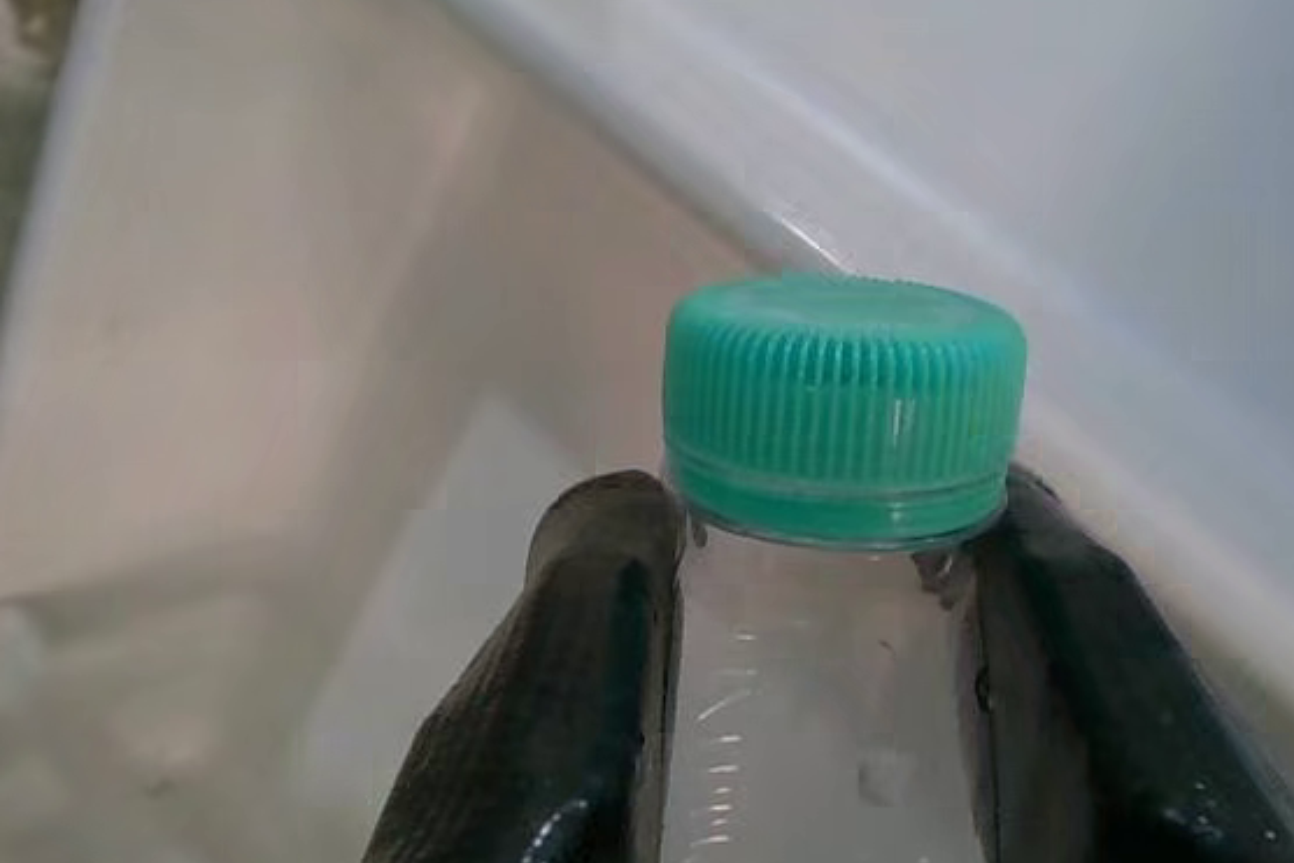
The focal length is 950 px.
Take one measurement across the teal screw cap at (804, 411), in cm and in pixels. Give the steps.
True size ≈ 3.0 cm
Edges: (662, 399), (1017, 429)
Apparent size = sqrt((1017 - 662)^2 + (429 - 399)^2) = 356 px
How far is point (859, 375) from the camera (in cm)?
7.0
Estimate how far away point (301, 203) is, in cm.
23.6
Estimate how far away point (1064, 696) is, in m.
0.064
